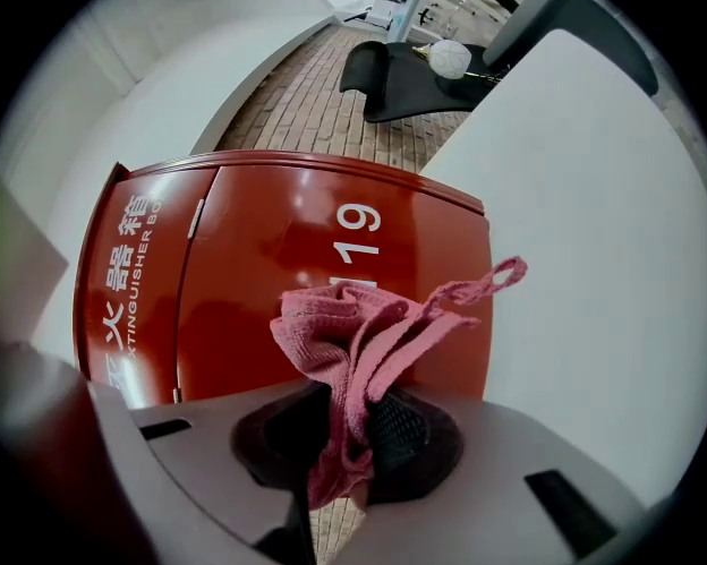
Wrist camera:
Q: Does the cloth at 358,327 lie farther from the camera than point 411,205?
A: No
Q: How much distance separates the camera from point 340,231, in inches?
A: About 5.1 inches
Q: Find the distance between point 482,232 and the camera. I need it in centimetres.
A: About 15.9 centimetres
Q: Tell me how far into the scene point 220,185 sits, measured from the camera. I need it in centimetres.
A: About 11.7 centimetres
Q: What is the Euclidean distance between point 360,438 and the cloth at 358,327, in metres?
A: About 0.055 metres
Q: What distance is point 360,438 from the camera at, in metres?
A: About 0.063 metres
